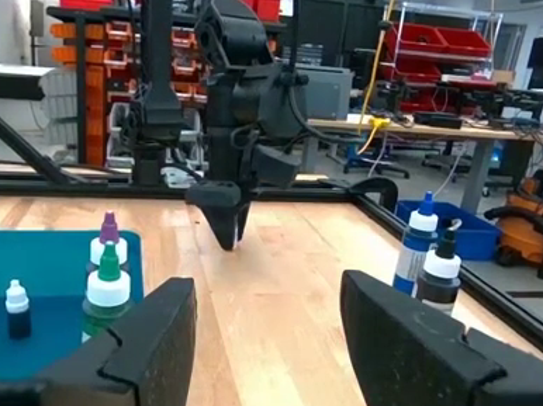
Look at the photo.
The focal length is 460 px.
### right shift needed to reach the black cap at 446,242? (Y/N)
Y

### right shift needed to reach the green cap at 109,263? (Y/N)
N

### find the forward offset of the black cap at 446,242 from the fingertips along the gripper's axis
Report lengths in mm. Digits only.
255

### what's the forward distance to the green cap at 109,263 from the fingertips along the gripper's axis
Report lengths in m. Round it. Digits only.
0.17

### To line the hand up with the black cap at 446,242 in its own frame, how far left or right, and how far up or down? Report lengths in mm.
177 right, then 105 down

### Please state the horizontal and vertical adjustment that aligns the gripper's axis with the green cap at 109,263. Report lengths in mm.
86 left, then 81 down

